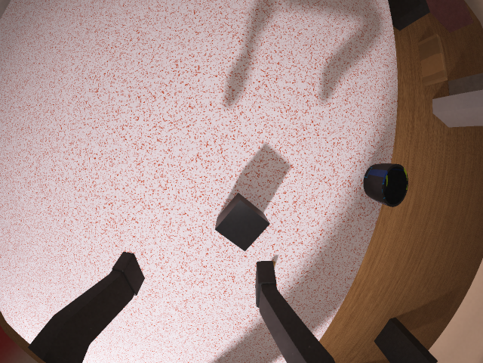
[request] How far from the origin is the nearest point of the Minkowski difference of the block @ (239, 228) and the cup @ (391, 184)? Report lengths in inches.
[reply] 5.2
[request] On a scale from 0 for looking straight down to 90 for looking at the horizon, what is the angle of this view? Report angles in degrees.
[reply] 8
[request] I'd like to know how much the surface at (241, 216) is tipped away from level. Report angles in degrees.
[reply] 0
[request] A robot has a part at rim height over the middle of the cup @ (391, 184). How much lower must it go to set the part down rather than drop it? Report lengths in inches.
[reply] 1.4
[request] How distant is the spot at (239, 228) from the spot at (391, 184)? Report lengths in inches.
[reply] 8.2
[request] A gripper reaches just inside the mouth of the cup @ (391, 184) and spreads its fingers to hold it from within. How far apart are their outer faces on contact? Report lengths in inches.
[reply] 1.8
